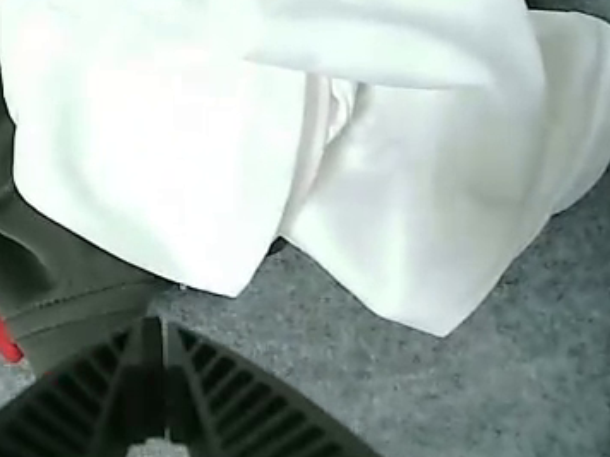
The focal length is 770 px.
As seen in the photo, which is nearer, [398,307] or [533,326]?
[398,307]

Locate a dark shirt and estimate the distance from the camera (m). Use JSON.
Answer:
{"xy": [12, 261], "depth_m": 0.222}

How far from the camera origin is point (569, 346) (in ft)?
0.915

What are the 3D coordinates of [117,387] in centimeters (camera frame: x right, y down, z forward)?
(-2.7, 2.3, 10.9)

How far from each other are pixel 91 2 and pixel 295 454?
0.411 ft

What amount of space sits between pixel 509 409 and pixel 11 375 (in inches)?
7.21

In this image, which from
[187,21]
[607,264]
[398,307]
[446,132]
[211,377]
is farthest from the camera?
[607,264]

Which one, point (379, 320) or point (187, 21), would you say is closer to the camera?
point (187, 21)

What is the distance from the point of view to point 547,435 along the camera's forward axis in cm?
27.9

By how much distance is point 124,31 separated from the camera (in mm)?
186

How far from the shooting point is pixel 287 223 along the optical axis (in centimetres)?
22.1

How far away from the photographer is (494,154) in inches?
7.92

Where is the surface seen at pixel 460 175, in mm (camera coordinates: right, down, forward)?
(40, -14, 209)

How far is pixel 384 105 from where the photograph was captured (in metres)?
0.216

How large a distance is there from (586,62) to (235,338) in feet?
0.488

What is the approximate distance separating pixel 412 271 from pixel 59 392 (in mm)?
145

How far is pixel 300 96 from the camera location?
194 mm

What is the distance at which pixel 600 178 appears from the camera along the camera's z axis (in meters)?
0.279
